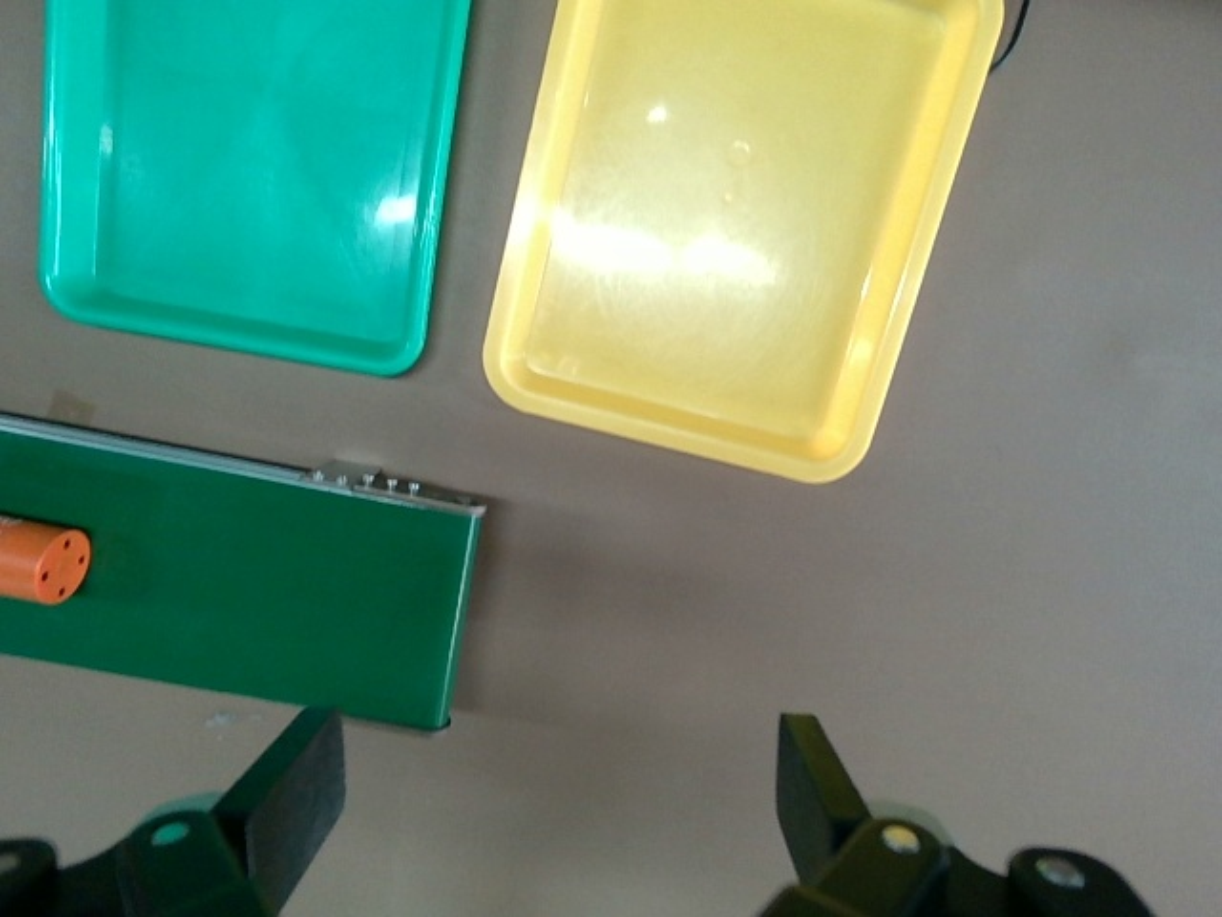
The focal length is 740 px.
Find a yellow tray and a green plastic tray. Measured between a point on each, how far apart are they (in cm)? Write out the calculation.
Yellow tray: pixel (739, 167), depth ≈ 48.7 cm
Green plastic tray: pixel (249, 151), depth ≈ 48.4 cm
Gap across the image ≈ 32.4 cm
Depth gap = 48.7 - 48.4 = 0.3 cm
Total distance = sqrt(gap across the image^2 + depth gap^2) = sqrt(32.4^2 + 0.3^2) = 32.4 cm
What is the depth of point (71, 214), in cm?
47.9
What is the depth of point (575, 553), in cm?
53.7
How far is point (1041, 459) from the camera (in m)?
0.525
